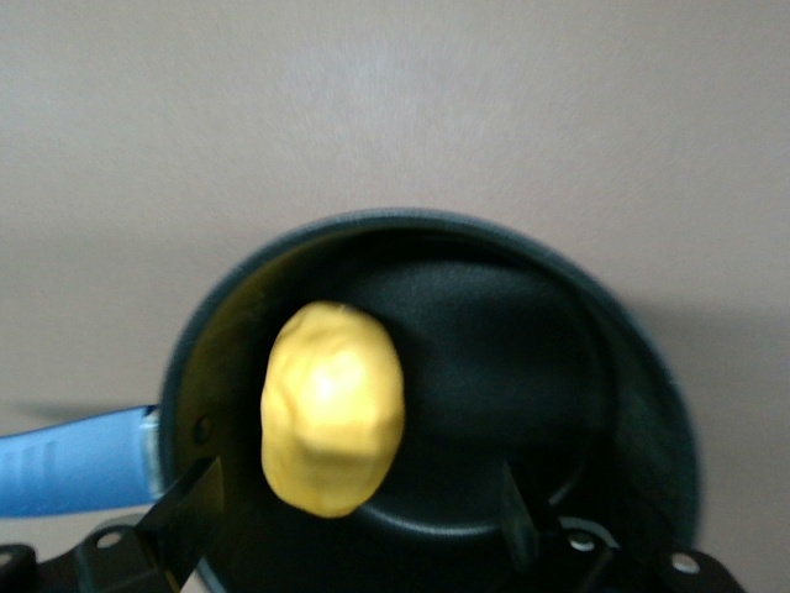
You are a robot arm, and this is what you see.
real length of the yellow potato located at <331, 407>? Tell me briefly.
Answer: Around 0.085 m, longest side.
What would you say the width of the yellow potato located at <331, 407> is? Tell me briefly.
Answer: Maybe 0.056 m.
